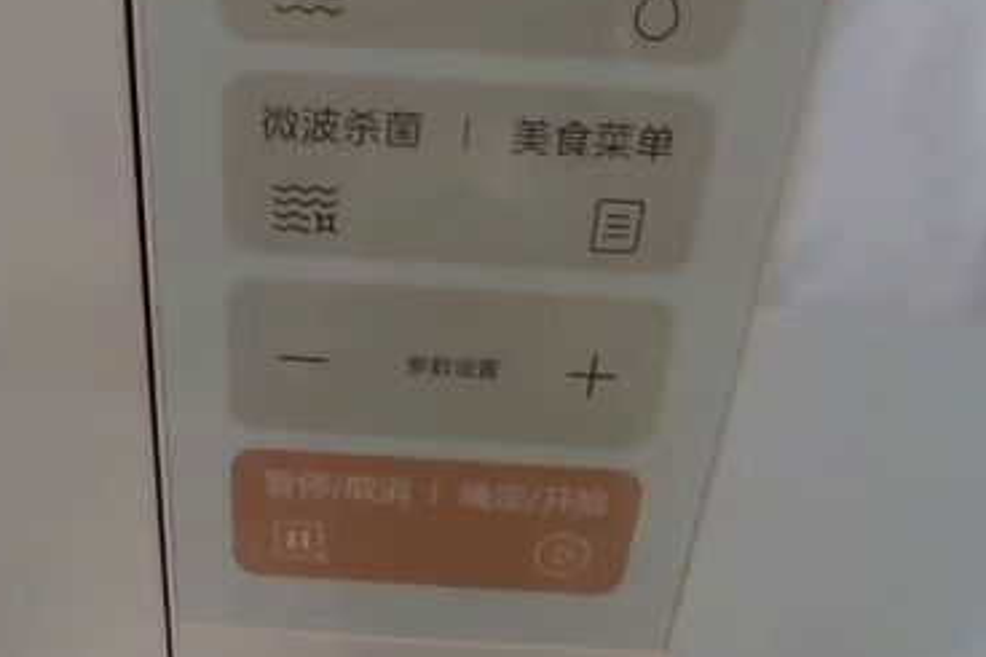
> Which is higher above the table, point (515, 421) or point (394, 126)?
Point (394, 126)
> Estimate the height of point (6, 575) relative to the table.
Approx. 7.1 centimetres
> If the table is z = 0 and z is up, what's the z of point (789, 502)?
Approx. 0.0 centimetres
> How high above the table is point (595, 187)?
Approx. 14.1 centimetres
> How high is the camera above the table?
Approx. 18.5 centimetres
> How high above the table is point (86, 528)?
Approx. 8.2 centimetres
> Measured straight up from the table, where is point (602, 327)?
Approx. 12.2 centimetres
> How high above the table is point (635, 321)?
Approx. 12.3 centimetres
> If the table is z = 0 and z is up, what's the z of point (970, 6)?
Approx. 10.6 centimetres
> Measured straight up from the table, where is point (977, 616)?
Approx. 0.0 centimetres
